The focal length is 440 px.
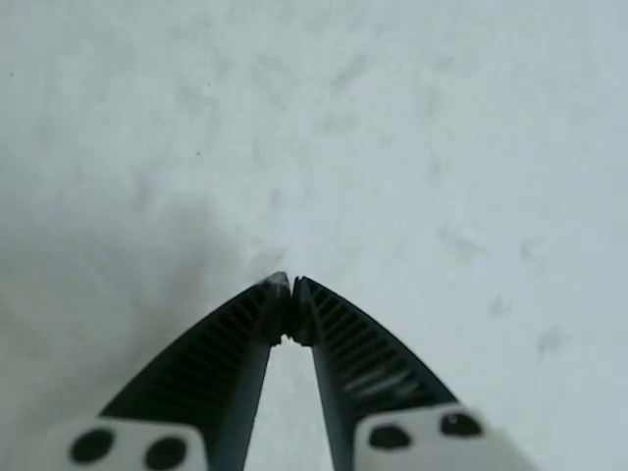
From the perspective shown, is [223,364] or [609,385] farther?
[609,385]

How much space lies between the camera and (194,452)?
0.233ft

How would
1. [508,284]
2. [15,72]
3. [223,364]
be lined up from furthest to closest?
[508,284]
[15,72]
[223,364]

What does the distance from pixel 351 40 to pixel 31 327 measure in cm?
16.2

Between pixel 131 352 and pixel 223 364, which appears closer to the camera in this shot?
pixel 223 364

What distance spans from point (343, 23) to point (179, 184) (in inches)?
3.96

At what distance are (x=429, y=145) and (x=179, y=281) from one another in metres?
0.123

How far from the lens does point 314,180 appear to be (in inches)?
7.07

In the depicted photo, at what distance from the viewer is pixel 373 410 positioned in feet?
0.269

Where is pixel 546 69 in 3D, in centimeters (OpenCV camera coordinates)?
(12.3, -8.3, 23.2)

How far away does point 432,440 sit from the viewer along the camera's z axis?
0.074 metres

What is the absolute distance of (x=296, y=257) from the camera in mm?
173

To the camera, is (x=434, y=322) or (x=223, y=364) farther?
(x=434, y=322)

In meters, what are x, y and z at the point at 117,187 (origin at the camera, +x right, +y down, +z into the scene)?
(-0.065, -0.014, 0.153)

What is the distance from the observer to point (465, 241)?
20.2 cm

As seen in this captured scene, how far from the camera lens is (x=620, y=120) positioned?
0.251 metres

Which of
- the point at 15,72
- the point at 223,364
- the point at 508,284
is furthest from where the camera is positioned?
the point at 508,284

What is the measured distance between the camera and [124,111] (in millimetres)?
157

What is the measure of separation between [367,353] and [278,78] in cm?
12.2

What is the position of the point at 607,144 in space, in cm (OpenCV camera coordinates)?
(16.4, -4.6, 24.4)

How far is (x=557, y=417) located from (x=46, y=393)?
0.703 feet

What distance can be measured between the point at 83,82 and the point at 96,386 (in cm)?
10.2

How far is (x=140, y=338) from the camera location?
0.150m
